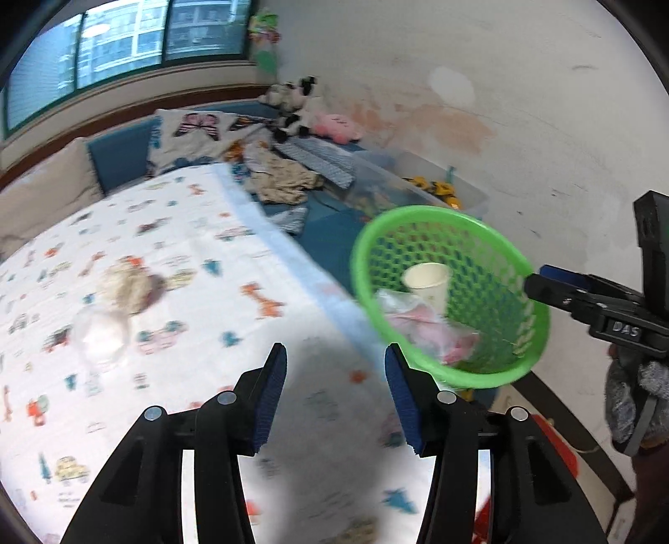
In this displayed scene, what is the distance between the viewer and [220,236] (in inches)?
11.85

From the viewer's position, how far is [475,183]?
0.78m

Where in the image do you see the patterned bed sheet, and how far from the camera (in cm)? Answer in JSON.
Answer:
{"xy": [201, 251], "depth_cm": 27.8}

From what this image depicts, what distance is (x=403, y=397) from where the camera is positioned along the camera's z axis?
0.09 metres

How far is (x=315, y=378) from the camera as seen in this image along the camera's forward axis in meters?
0.20

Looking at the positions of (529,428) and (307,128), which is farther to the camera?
(307,128)

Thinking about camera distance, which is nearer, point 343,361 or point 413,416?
point 413,416

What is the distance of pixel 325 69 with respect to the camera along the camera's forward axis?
0.98m

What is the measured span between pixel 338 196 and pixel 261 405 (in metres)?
1.03

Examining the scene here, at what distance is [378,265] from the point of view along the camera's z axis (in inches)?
14.32

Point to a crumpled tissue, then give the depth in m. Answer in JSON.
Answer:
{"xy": [126, 284], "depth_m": 0.174}

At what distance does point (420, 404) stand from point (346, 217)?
2.989ft

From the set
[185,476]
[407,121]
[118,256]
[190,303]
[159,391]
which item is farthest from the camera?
[407,121]

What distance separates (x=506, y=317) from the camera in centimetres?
32.8

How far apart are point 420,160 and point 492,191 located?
316mm

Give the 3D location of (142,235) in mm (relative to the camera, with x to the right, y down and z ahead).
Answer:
(-267, -69, 283)

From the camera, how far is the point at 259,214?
1.134 feet

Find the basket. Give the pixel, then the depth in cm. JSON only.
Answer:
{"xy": [514, 259], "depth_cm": 31.1}

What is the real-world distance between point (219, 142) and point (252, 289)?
3.265ft

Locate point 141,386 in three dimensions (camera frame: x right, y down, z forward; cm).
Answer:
(-16.0, 8.5, 15.8)
